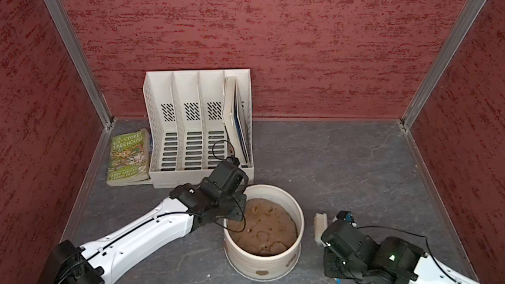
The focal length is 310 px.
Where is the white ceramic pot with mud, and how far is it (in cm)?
(265, 246), 80.0 cm
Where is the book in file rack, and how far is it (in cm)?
(236, 123), 92.0 cm
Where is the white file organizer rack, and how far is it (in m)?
(202, 119), 1.139 m
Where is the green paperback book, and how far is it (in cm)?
(128, 163), 104.9 cm
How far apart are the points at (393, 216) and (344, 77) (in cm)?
49.6
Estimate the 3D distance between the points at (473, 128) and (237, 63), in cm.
75.1
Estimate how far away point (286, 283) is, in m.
0.849
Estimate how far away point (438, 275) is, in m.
0.502
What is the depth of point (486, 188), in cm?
87.5
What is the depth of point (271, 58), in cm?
105.9
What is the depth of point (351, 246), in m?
0.587
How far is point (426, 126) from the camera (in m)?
1.169
